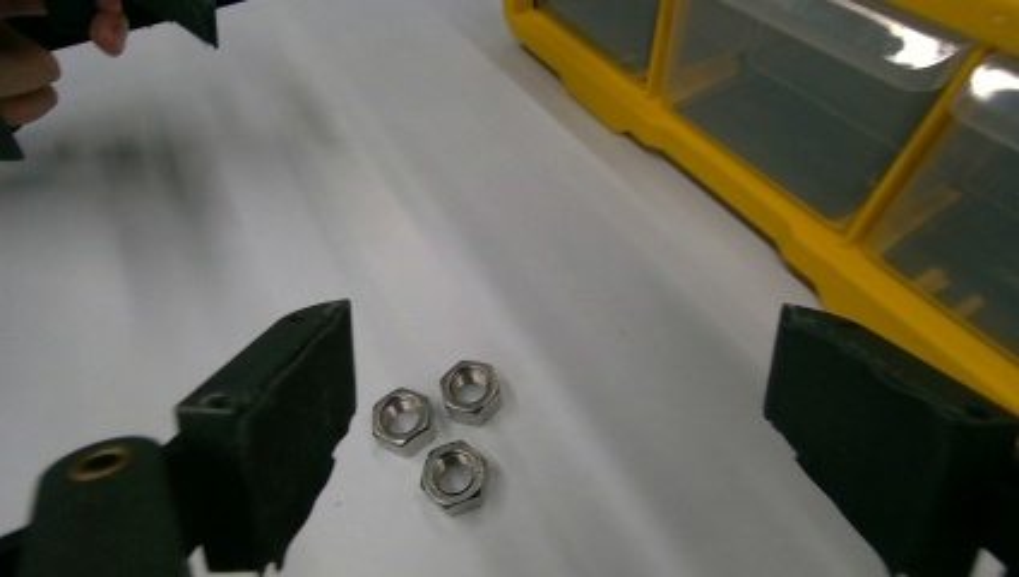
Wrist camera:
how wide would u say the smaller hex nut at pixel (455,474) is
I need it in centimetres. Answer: 2.5
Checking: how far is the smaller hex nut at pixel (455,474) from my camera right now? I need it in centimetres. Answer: 18.7
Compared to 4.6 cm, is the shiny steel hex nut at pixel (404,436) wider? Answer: no
